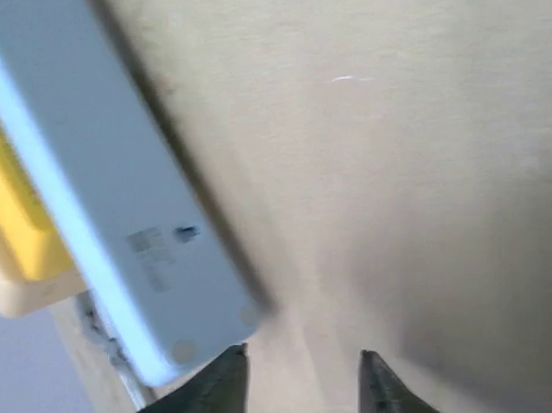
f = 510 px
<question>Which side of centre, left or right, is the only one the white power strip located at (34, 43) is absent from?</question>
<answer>right</answer>
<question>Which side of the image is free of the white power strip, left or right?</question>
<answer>right</answer>
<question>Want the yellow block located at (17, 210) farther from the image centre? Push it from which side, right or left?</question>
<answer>right</answer>
